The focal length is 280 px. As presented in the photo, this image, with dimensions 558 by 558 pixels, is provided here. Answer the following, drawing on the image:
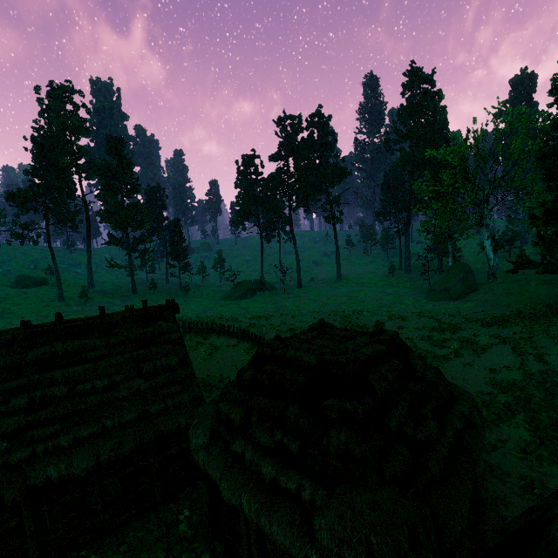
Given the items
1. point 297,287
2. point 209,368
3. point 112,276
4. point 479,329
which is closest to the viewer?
point 209,368

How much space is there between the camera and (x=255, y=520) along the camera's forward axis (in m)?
6.25

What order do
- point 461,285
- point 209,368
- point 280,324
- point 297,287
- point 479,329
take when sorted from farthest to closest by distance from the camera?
point 297,287
point 461,285
point 280,324
point 479,329
point 209,368

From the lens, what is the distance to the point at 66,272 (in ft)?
233

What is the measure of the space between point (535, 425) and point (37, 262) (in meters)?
95.2

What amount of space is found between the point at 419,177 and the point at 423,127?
30.0ft

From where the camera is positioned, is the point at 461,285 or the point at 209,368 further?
the point at 461,285

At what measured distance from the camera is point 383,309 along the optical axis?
37000 millimetres

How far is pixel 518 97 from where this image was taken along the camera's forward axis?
225ft

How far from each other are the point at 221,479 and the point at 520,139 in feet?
154

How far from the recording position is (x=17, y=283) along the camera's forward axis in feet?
187

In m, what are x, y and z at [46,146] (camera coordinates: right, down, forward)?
(-41.72, -23.72, 50.09)

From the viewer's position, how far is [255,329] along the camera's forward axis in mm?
30047

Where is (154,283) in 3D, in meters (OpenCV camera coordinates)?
(-27.11, 1.05, 60.88)

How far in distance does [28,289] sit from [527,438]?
3046 inches

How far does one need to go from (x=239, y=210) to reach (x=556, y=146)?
5024 cm

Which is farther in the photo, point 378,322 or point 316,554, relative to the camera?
point 378,322

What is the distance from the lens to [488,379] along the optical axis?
17000mm

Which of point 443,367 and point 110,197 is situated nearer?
point 443,367

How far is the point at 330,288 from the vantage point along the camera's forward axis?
2260 inches

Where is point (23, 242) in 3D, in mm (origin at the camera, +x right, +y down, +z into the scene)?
(-44770, -6330, 48812)

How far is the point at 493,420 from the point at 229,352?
19.6 metres

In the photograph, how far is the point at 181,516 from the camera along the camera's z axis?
32.4ft
